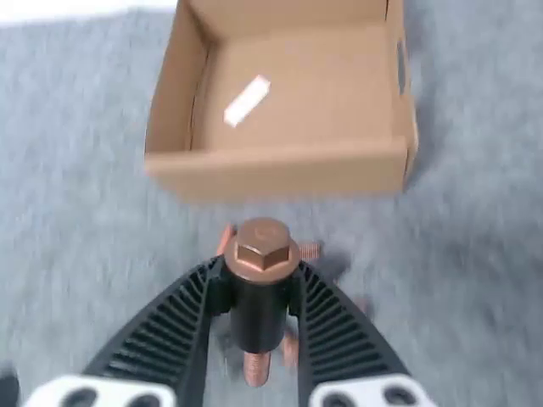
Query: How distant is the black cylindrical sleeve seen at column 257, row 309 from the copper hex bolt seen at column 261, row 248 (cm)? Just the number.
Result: 1.9
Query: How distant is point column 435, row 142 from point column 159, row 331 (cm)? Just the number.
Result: 27.8
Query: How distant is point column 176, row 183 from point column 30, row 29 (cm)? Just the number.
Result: 40.1
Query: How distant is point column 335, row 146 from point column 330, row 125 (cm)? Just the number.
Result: 9.4
